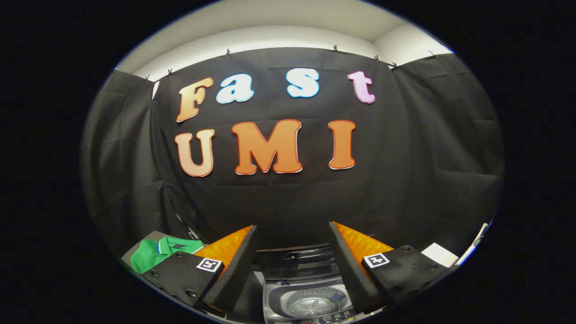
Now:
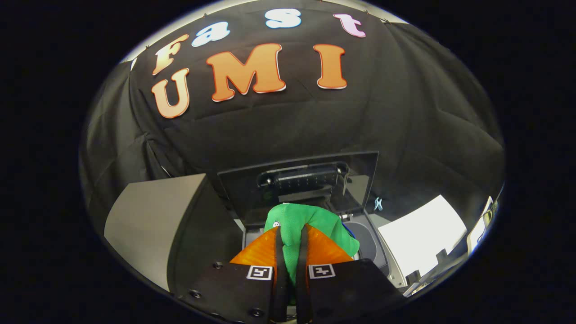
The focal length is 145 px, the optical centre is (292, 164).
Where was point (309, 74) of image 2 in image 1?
[323, 154]
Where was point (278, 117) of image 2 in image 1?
[293, 195]
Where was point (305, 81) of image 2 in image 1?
[319, 162]
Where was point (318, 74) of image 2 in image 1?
[331, 155]
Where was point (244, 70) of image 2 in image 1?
[267, 148]
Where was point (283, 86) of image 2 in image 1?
[300, 168]
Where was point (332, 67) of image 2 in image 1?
[343, 146]
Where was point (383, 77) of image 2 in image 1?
[388, 150]
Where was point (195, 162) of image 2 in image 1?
[210, 219]
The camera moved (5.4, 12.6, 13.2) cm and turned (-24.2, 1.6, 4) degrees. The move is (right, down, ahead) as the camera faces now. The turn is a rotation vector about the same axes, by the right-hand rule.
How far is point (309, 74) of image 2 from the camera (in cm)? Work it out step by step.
In image 1: (323, 154)
Lens distortion: too large to triangulate
Depth ≈ 59.6 cm
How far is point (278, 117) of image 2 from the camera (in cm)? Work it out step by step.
In image 1: (293, 195)
Lens distortion: too large to triangulate
Depth ≈ 70.6 cm
